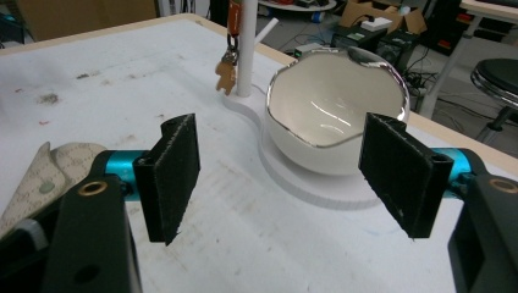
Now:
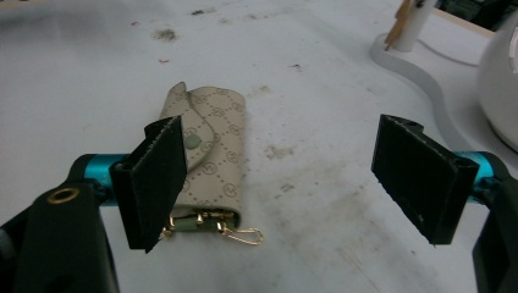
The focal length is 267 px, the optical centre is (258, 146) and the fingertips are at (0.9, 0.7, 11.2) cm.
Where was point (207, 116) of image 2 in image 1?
[65, 166]
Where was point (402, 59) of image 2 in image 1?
[239, 103]
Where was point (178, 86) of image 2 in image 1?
[45, 145]
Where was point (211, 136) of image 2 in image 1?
[64, 181]
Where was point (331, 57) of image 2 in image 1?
[191, 106]
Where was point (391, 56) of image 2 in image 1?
[232, 101]
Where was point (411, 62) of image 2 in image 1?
[245, 105]
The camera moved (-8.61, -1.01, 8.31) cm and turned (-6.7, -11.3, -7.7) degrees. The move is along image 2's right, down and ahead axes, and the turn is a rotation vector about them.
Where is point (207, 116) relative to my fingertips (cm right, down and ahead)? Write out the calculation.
In image 1: (65, 166)
Lens distortion: small
With the camera's turn undone = (65, 166) rotated by (6.7, 11.3, 7.7) degrees = (137, 114)
Disparity in x = 137 - 207 = -70 px
Pixels from centre = 137 - 258 = -121 px
Depth = (focal length * move right - pixels from centre * move ahead) / disparity = (267 * (-8.61) - (-121) * 8.31) / (-70) = (-2298.87 - (-1005.51)) / (-70) = -1293.36 / (-70) = 18.5 cm
Right of the camera = (x - centre x) * depth / focal length = (207 - 258) * 18.5 / 267 = -3.5 cm
Down from the camera = (y - centre y) * depth / focal length = (116 - 146) * 18.5 / 267 = -2.1 cm
Offset = (right, down, depth) - fingertips = (-3.5, -2.1, 18.5) - (0.9, 0.7, 11.2) = (-4.4, -2.8, 7.3) cm
Would closing now pinch that exact spot? no
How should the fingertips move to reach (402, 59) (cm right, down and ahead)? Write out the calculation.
In image 1: (239, 103)
Lens distortion: small
With the camera's turn undone = (239, 103) rotated by (6.7, 11.3, 7.7) degrees = (300, 71)
Disparity in x = 300 - 402 = -102 px
Pixels from centre = 300 - 258 = 42 px
Depth = (focal length * move right - pixels from centre * move ahead) / disparity = (267 * (-8.61) - 42 * 8.31) / (-102) = (-2298.87 - 349.02) / (-102) = -2647.89 / (-102) = 26.0 cm
Right of the camera: about 14.2 cm
Down from the camera: about -8.6 cm
Offset = (right, down, depth) - fingertips = (14.2, -8.6, 26.0) - (0.9, 0.7, 11.2) = (13.3, -9.3, 14.8) cm
Would closing now pinch that exact spot? no
